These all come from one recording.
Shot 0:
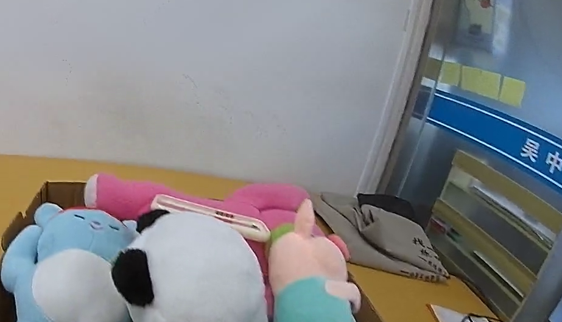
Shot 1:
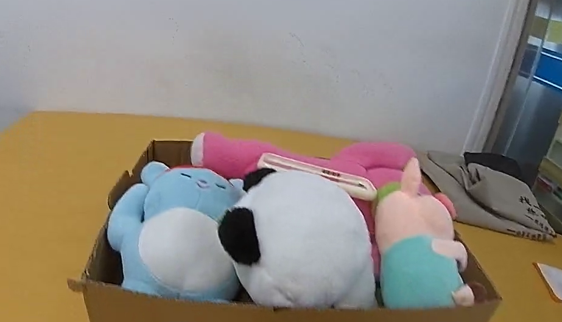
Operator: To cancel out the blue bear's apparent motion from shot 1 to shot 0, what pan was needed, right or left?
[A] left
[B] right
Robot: [A]
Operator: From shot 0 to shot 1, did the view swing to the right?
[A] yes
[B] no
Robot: [B]
